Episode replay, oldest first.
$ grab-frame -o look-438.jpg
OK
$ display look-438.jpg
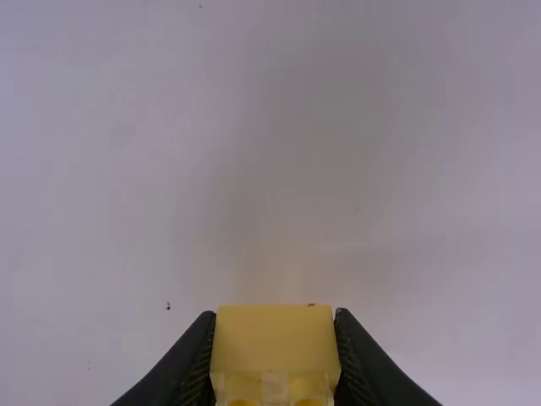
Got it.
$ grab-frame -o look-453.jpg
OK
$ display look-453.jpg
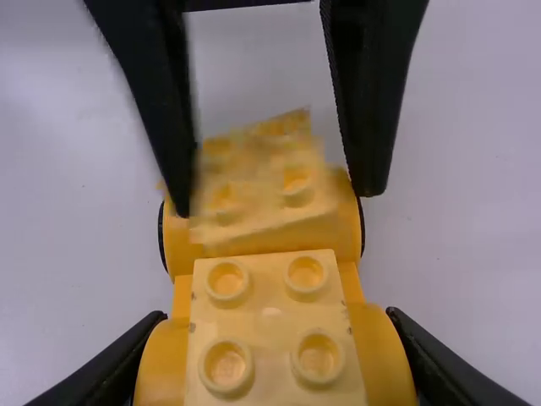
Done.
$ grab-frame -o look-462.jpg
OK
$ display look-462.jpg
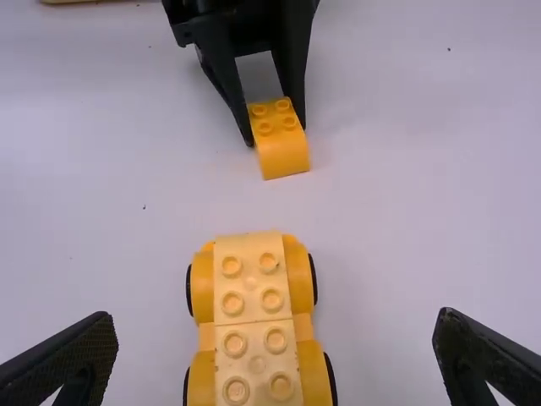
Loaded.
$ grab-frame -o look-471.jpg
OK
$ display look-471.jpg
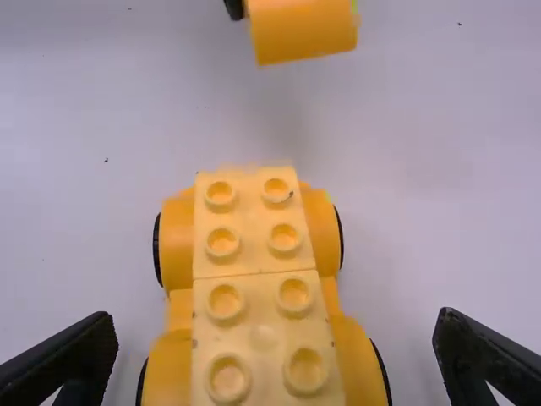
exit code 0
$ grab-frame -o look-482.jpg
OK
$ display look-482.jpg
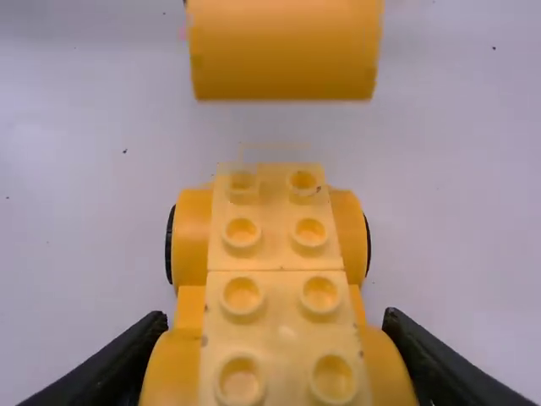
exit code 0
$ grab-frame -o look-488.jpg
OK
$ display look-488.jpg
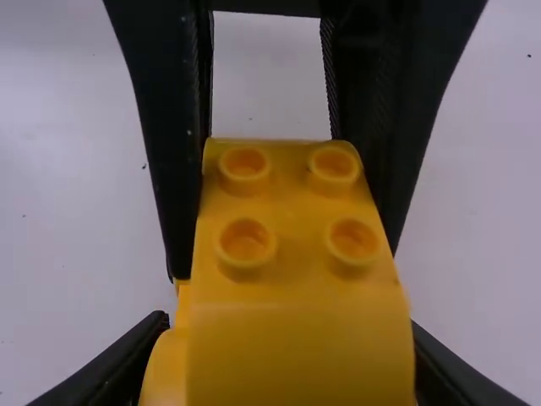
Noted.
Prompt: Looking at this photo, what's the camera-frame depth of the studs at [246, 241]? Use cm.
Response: roughly 5.8cm

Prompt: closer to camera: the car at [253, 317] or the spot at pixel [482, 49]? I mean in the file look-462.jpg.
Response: the car at [253, 317]

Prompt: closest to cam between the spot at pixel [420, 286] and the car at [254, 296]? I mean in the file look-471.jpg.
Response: the car at [254, 296]

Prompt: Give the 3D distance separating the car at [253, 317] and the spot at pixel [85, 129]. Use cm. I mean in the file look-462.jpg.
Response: roughly 19.8cm

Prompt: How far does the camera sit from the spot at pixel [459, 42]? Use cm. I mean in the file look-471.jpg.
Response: roughly 25.3cm

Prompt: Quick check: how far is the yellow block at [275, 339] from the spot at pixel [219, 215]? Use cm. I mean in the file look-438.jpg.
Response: roughly 5.0cm

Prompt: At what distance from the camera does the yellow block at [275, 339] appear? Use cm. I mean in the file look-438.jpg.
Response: roughly 8.3cm

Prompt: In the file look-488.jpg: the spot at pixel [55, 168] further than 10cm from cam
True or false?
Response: true

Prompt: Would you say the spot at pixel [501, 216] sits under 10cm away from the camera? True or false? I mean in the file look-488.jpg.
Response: false

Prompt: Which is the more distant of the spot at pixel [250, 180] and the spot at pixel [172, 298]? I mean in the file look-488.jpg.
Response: the spot at pixel [172, 298]

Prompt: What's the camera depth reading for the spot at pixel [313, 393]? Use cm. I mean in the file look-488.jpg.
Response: roughly 5.0cm

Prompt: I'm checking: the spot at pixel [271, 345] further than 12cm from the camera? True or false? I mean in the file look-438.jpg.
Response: false

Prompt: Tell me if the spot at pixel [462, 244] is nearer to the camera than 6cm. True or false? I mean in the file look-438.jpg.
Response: false

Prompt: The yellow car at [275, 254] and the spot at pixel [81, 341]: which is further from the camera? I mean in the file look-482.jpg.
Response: the spot at pixel [81, 341]

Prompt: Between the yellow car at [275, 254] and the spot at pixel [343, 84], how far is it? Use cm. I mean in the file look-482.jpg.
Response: roughly 3.9cm

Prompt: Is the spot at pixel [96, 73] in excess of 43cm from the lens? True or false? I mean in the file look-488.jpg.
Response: false

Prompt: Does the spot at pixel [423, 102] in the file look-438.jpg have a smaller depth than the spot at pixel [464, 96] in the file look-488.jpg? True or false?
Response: true

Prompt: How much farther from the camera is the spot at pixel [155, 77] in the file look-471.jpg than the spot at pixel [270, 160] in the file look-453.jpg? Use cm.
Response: 12.0cm

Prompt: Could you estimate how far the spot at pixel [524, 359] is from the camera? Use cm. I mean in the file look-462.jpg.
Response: roughly 6.4cm

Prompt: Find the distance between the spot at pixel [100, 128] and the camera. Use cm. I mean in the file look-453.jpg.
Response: roughly 17.1cm

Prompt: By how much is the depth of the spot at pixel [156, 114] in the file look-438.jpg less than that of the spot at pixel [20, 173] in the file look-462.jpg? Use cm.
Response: 11.3cm

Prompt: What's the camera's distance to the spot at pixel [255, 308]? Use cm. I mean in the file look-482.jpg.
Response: roughly 6.7cm

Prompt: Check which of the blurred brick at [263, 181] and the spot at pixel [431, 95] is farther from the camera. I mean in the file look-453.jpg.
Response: the spot at pixel [431, 95]

